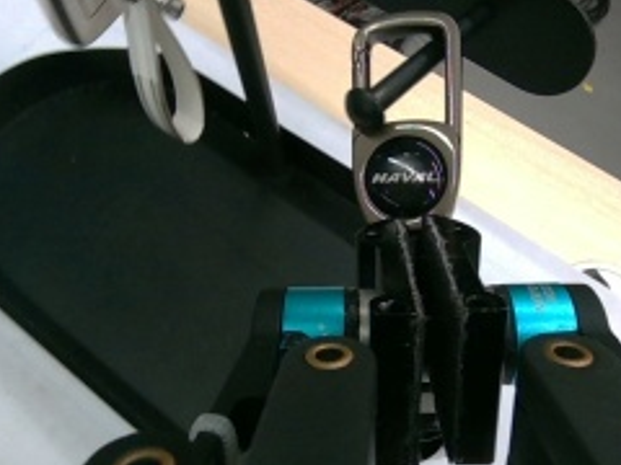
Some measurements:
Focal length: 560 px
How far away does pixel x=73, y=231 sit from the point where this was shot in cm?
~30.5 centimetres
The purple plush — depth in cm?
I don't see a purple plush.
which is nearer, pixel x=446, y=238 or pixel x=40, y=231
pixel x=446, y=238
